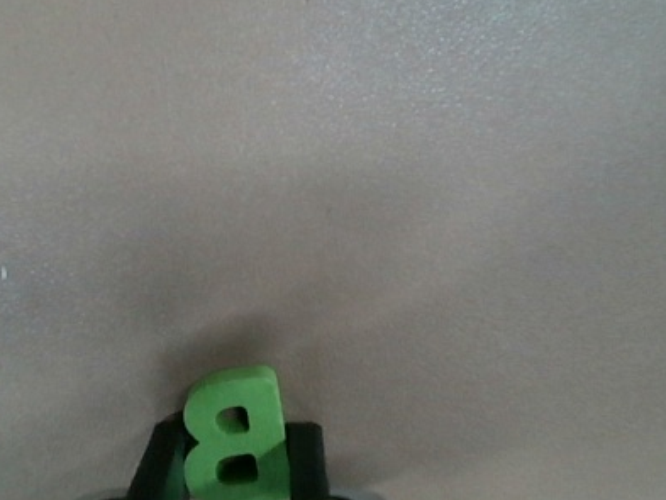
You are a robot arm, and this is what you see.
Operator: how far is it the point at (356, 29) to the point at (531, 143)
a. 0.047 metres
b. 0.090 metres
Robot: a
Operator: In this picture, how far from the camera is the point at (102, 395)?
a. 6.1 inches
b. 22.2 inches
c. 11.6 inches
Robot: a
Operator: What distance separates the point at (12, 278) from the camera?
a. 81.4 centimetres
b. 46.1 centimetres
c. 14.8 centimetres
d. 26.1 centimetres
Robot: c
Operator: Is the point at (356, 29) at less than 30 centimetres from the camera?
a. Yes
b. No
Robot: a
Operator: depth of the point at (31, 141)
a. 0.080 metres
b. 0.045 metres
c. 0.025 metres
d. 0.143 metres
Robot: d
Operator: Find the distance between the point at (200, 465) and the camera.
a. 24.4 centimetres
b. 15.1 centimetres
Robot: b
